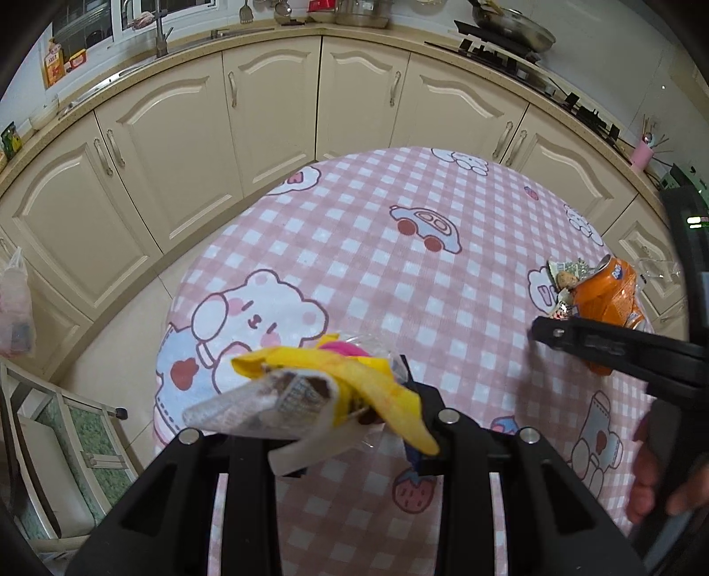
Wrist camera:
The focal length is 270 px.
Which is farther out, the point at (194, 135) or the point at (516, 339)?
(A) the point at (516, 339) (B) the point at (194, 135)

(B)

Give the range difference of the point at (169, 184) relative to the point at (477, 332).
(A) 222 inches (B) 46 inches (C) 21 inches (D) 101 inches

(C)

Where along the depth axis is the point at (253, 126), counting from the camera?
(A) 32 inches (B) 23 inches

(A)

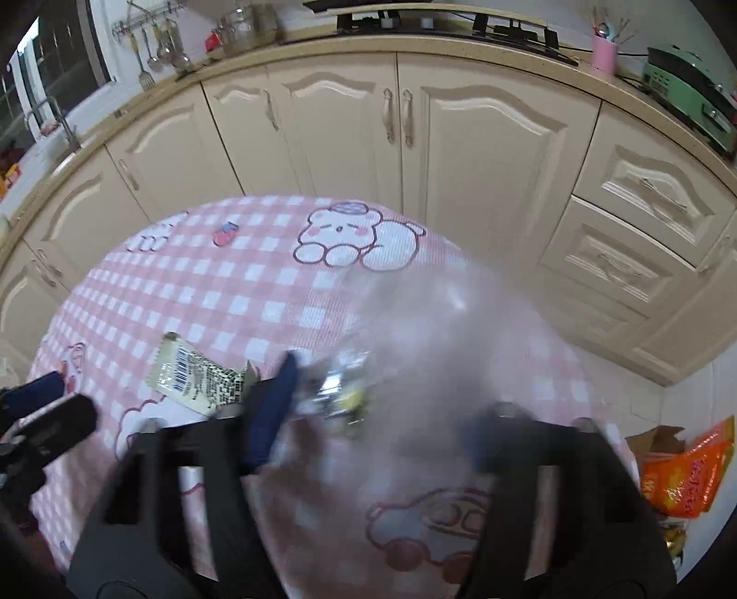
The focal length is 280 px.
Which is farther out, the point at (453, 150) or the point at (352, 334)?
(A) the point at (453, 150) (B) the point at (352, 334)

(A)

Where along the depth axis is the point at (356, 507), counting from the camera?
(A) 4 inches (B) 8 inches

(A)

